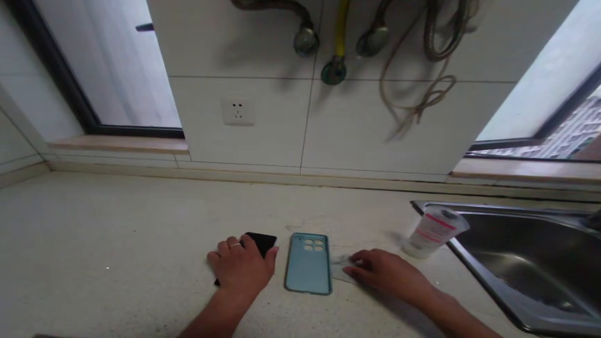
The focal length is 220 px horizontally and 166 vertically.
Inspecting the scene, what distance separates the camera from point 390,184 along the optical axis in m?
0.744

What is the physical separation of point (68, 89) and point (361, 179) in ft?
3.605

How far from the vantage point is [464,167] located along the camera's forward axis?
745 millimetres

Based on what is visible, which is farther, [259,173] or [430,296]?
[259,173]

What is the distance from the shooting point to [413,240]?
1.394ft

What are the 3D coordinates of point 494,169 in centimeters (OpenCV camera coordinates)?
(59.4, 1.5, 76.5)

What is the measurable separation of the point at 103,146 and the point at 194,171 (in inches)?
12.99

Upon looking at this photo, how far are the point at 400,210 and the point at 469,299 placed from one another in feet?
1.004

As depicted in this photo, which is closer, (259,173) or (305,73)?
(305,73)

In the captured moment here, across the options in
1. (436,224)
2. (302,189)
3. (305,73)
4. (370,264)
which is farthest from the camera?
(302,189)

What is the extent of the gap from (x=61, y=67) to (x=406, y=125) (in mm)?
1126

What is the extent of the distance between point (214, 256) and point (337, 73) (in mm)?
542

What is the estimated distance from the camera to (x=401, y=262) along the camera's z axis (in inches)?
12.78

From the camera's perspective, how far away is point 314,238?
44.8 cm

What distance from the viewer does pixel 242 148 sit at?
682 mm

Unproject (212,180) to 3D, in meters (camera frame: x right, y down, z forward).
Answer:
(-0.313, 0.053, 0.740)

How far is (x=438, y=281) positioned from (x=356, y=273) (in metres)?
0.156

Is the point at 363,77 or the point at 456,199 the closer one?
the point at 363,77

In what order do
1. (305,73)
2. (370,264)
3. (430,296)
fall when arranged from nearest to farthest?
1. (430,296)
2. (370,264)
3. (305,73)

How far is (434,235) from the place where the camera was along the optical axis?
0.393m

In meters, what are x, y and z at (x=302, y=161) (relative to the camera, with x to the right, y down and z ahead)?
(0.003, -0.025, 0.709)

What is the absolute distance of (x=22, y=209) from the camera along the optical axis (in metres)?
0.493

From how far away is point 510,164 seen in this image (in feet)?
2.551
